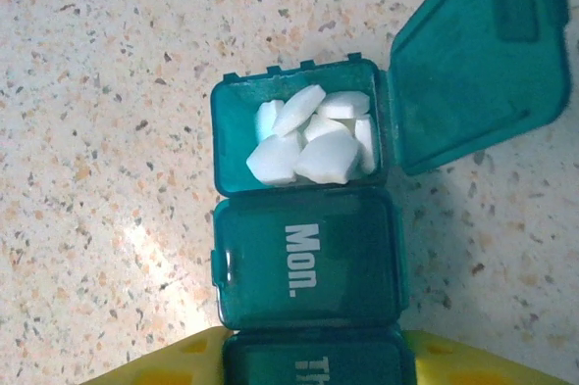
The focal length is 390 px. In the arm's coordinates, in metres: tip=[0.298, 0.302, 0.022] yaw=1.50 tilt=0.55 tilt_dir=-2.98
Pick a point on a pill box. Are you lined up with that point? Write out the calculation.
Pill box: pixel (304, 278)
Going straight down, the gripper lands at: (321, 351)
Gap right in the image ≈ -0.001 m
Gap up in the image ≈ 0.019 m
Image right, in the arm's axes = (cos(yaw), sin(yaw)) = (cos(1.50), sin(1.50)) = (0.071, 0.997)
Image up, in the arm's axes = (-sin(yaw), cos(yaw)) = (-0.997, 0.071)
Move = gap right * image right + gap up * image up = -0.001 * (0.071, 0.997) + 0.019 * (-0.997, 0.071) = (-0.019, 0.000) m
New position = tip + move = (0.298, 0.302) + (-0.019, 0.000) = (0.279, 0.302) m
Length of the move = sqrt((-0.019)^2 + 0.000^2) = 0.019 m
Lined up (within 0.02 m)? 0.019 < 0.02, so yes
